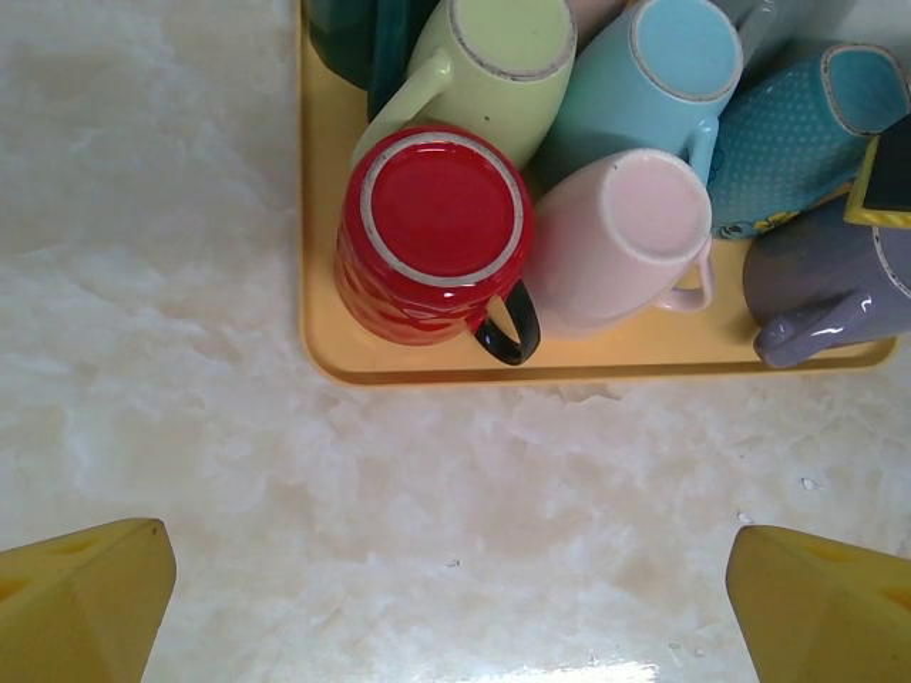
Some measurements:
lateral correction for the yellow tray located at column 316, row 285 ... left
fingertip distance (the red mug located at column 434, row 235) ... 16 centimeters
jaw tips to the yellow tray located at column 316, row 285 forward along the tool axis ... 22 centimeters
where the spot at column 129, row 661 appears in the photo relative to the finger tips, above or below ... below
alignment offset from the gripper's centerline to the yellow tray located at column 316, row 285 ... left by 7 centimeters / down by 3 centimeters
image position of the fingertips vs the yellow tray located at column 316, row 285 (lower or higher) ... lower
